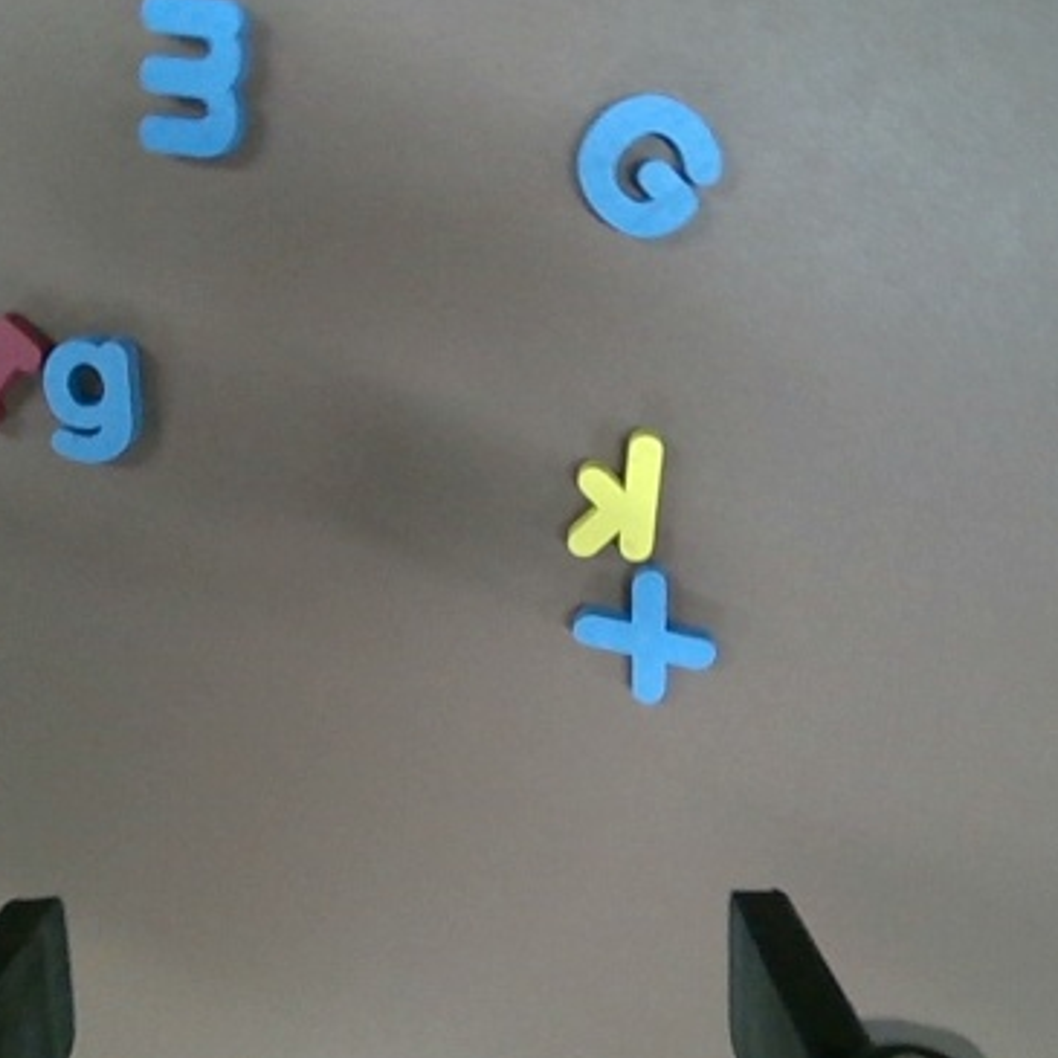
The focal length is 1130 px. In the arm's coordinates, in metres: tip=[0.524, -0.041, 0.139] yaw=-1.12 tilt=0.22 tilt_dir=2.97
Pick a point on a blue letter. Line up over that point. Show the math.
Blue letter: at (665, 201)
Spot straight below the gripper: (500, 567)
Error right in the image ≈ 0.040 m
Error up in the image ≈ 0.095 m
Image right, in the arm's axes = (cos(yaw), sin(yaw)) = (cos(-1.12), sin(-1.12)) = (0.436, -0.900)
Image up, in the arm's axes = (-sin(yaw), cos(yaw)) = (0.900, 0.436)
Move = error right × image right + error up × image up = 0.040 × (0.436, -0.900) + 0.095 × (0.900, 0.436) = (0.103, 0.005) m
Target = tip + move = (0.524, -0.041) + (0.103, 0.005) = (0.627, -0.036) m
Length of the move = √(0.103² + 0.005²) = 0.103 m
Already lined up (within 0.02 m)? 0.103 ≥ 0.02, so no
